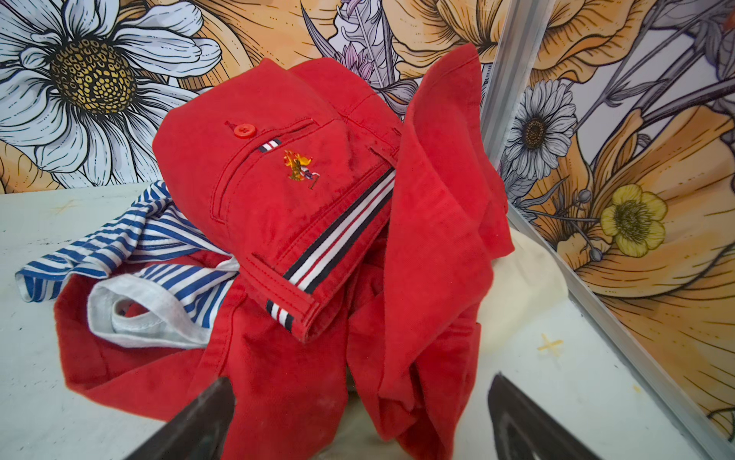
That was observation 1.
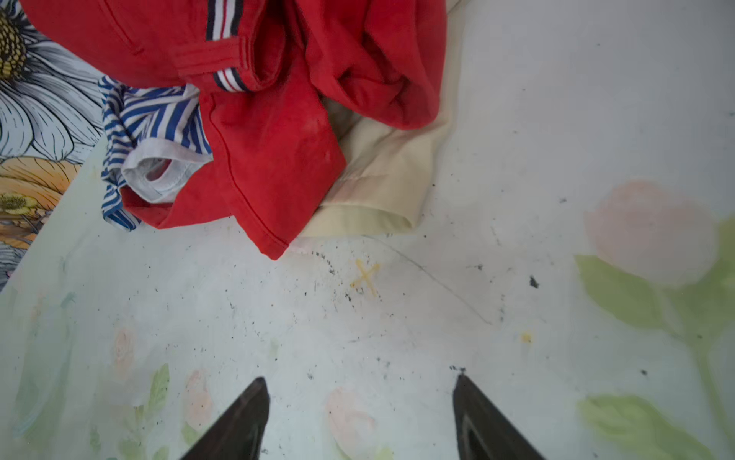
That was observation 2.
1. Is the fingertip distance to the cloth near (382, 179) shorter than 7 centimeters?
no
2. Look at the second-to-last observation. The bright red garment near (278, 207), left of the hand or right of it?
left
